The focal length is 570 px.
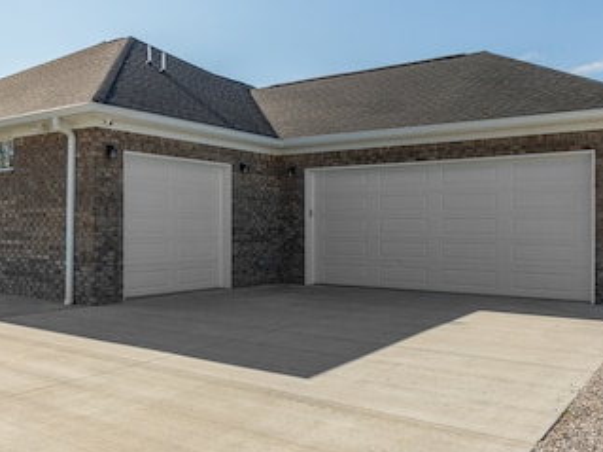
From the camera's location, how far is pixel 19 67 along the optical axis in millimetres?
14971

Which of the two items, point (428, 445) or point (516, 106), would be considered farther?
point (516, 106)

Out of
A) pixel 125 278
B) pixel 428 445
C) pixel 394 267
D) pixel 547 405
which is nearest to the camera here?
pixel 428 445

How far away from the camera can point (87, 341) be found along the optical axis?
274 inches

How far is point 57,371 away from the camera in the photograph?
561 cm

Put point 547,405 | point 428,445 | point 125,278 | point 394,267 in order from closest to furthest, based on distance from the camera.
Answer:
point 428,445, point 547,405, point 125,278, point 394,267

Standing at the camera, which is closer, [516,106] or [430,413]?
[430,413]

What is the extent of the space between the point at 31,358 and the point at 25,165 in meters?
5.63

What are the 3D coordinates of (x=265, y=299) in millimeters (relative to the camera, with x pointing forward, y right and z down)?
(10771, -691, 1315)

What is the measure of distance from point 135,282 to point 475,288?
6.47m

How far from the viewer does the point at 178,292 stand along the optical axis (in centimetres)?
1147

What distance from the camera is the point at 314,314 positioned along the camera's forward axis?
903cm

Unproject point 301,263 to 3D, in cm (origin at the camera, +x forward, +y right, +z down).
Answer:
(1340, -4, 82)

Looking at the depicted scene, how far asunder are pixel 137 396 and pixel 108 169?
19.1 feet

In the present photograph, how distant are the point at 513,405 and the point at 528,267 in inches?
263

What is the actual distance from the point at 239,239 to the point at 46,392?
7.83 metres

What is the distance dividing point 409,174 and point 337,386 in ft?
24.6

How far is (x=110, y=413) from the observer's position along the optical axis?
444 cm

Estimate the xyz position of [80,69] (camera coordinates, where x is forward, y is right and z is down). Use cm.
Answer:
(1205, -489, -346)

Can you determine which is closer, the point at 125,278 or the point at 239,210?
the point at 125,278

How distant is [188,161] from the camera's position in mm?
11461

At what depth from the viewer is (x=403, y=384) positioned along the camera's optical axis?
5.34 metres

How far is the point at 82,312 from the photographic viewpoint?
29.5 ft
